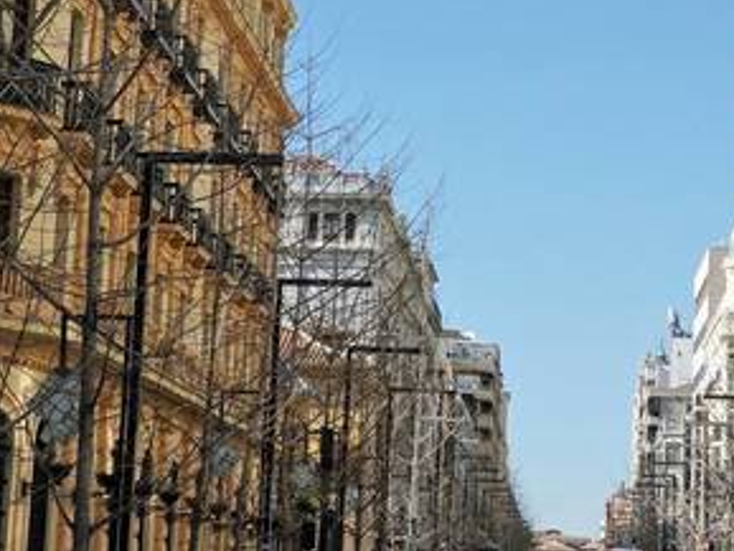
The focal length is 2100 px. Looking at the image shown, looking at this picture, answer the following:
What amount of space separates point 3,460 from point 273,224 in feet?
22.4

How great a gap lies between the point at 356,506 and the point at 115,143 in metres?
25.9

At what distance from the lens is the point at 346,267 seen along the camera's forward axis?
177 feet

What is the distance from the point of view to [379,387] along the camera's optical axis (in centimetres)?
5795

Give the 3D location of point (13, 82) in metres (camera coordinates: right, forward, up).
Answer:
(-3.38, 20.44, 1.86)

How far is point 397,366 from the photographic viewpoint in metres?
79.8

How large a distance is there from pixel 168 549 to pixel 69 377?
86.5 feet

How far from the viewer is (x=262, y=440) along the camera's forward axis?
3627cm

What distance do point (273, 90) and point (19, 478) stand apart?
83.8 feet

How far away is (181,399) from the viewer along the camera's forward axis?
2032 inches

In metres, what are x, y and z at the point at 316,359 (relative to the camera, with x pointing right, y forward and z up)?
(-1.25, 52.55, -2.07)

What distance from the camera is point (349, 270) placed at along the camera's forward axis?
5430cm

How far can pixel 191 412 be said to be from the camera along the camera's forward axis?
5508 centimetres

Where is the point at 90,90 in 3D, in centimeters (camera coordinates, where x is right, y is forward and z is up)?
(-321, 2473, 217)

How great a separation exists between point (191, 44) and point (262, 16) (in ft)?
61.2

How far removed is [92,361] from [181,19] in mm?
27235

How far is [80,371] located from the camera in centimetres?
2333

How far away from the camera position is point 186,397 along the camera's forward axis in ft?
170
